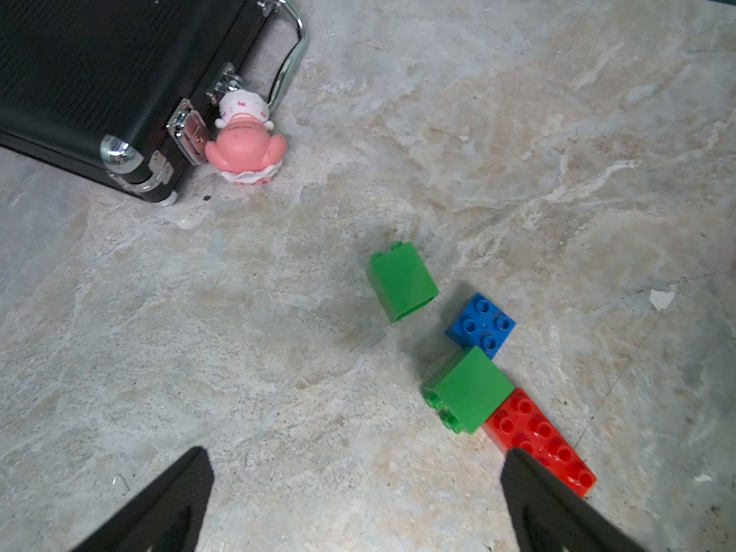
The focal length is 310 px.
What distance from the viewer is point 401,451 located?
204mm

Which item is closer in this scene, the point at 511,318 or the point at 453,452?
the point at 453,452

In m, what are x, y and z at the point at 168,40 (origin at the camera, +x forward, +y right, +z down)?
(0.210, -0.138, -0.151)

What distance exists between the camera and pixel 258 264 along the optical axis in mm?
232

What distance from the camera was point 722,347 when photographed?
23.4cm

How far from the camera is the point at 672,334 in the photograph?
23.5cm

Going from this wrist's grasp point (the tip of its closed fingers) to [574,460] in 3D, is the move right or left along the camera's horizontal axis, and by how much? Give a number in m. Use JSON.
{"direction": "right", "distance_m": 0.128}

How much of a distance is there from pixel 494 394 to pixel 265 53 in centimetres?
32.6

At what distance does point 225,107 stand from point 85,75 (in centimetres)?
8.5

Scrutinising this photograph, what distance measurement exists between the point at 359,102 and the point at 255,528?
1.021 feet

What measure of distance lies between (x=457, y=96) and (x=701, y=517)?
33.3 cm

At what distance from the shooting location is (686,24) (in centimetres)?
32.2

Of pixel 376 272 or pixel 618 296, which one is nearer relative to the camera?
pixel 376 272

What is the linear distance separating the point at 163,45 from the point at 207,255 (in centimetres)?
13.6

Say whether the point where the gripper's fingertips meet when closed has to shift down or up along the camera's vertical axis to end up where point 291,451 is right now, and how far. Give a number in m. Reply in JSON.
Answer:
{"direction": "down", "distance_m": 0.056}

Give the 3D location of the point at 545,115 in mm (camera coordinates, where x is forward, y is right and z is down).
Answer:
(284, 157, -133)

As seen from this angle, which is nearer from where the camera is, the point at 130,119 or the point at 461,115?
the point at 130,119

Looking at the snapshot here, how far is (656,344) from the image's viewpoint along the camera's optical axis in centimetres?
23.2

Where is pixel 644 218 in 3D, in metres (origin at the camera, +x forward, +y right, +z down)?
(0.261, 0.223, -0.043)

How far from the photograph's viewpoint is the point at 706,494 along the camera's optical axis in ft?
0.68

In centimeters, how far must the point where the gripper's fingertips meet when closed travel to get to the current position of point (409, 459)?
12.8

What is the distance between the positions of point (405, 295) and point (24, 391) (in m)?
0.27

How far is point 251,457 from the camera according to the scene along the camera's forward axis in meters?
0.20

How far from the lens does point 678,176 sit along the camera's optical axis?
0.896 ft

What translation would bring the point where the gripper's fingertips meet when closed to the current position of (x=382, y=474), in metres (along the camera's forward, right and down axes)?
(0.105, 0.012, 0.069)
